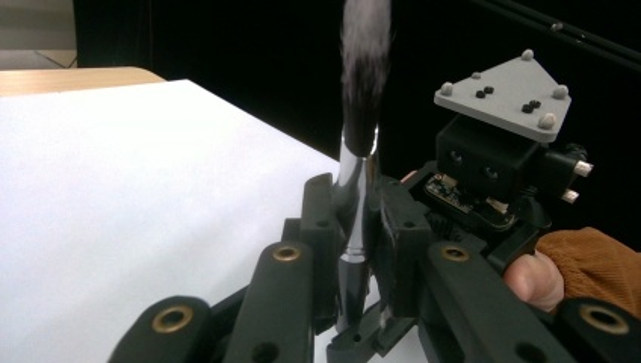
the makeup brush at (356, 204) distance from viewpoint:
8cm
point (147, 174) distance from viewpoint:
31cm
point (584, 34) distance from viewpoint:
68cm
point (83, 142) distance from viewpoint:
32cm
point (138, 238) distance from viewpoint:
25cm
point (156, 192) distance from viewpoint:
30cm
